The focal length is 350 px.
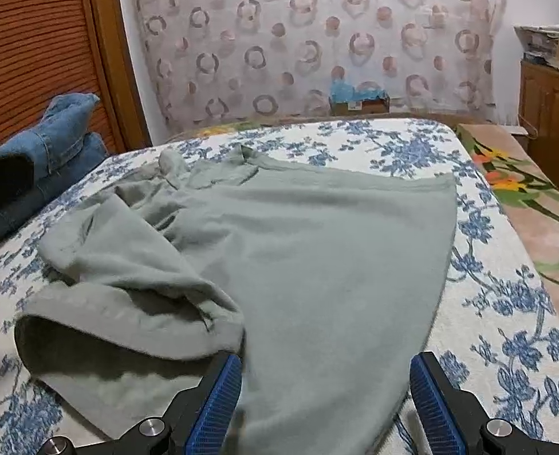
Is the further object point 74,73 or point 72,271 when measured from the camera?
point 74,73

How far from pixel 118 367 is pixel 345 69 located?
2149 millimetres

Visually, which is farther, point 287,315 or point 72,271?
point 72,271

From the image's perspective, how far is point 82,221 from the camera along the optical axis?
228 mm

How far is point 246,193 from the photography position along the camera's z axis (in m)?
0.248

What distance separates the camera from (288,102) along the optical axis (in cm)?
219.6

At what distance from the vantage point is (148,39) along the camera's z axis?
2116 mm

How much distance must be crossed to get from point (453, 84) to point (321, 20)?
853 millimetres

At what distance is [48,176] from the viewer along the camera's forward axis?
1.401ft

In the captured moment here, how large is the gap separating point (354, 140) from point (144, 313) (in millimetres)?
259

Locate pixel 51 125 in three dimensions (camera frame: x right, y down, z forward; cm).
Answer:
(-32.4, -15.2, 42.6)

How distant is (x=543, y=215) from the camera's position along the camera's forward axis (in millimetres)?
693

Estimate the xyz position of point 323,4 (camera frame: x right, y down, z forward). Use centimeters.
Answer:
(20.4, -130.6, 181.5)

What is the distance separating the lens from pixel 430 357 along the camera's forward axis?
0.100m

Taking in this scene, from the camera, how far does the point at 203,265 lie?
18.7cm

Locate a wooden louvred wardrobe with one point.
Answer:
(2,50)

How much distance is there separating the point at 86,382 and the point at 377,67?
215.4cm

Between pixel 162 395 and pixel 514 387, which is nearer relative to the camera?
pixel 514 387

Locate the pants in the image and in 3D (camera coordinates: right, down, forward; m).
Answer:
[329,268], at (0.024, 0.019, 0.172)
